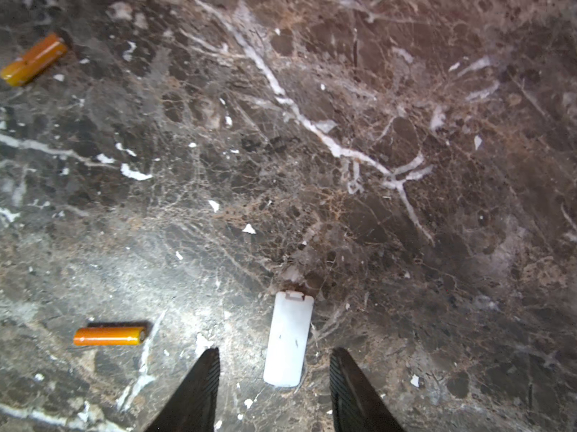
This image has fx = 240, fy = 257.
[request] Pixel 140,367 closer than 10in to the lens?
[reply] yes
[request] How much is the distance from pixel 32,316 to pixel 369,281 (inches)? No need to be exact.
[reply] around 9in
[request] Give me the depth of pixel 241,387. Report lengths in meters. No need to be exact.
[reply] around 0.16m
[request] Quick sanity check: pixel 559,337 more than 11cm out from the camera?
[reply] yes
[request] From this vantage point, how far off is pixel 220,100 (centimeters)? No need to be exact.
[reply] around 16cm
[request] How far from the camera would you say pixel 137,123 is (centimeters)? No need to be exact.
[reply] around 16cm
